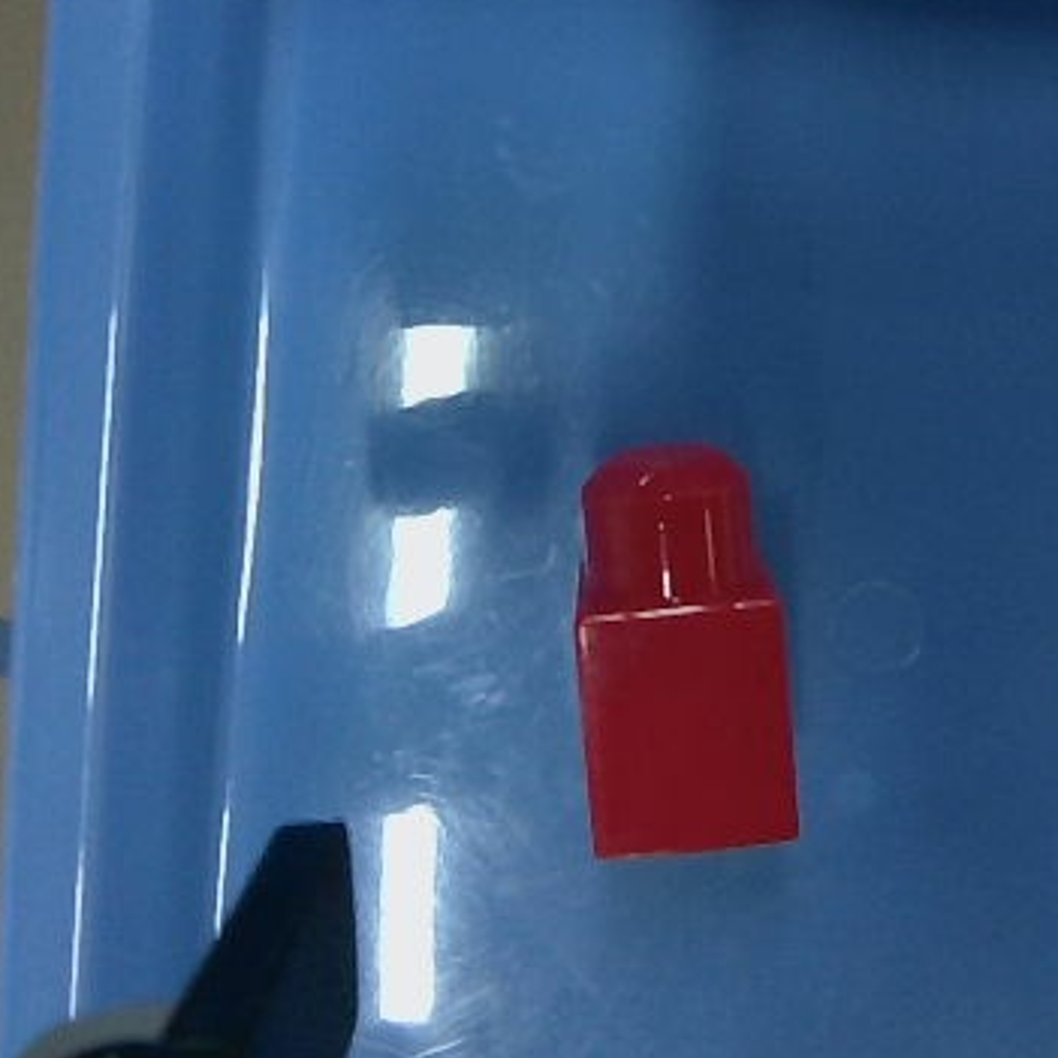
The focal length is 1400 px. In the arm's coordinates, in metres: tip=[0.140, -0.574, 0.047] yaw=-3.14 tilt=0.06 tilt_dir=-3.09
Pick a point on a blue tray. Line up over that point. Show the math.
Blue tray: at (173, 221)
Going straight down, the gripper lands at: (733, 717)
Offset right in the picture ≈ -0.077 m
Offset up in the picture ≈ 0.072 m
Picture right, in the arm's axes = (cos(yaw), sin(yaw)) = (cos(-3.14), sin(-3.14)) = (-1.000, -0.002)
Picture up, in the arm's axes = (-sin(yaw), cos(yaw)) = (0.002, -1.000)
Move = offset right × picture right + offset up × picture up = -0.077 × (-1.000, -0.002) + 0.072 × (0.002, -1.000) = (0.077, -0.072) m
New position = tip + move = (0.140, -0.574) + (0.077, -0.072) = (0.217, -0.646) m
Distance to move = √(0.077² + (-0.072)²) = 0.105 m
Lined up before the move (within 0.02 m)? 0.105 ≥ 0.02, so no
